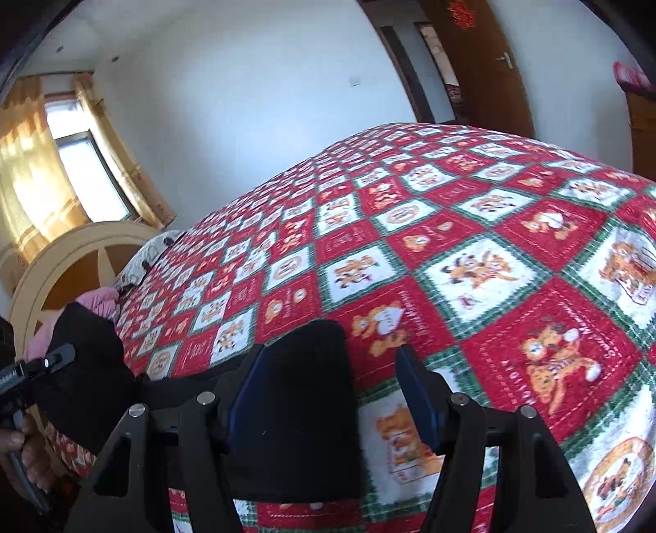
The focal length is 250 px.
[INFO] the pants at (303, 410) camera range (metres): 0.147
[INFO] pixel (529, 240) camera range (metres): 0.167
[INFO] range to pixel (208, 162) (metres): 2.006
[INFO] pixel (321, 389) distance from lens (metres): 0.158
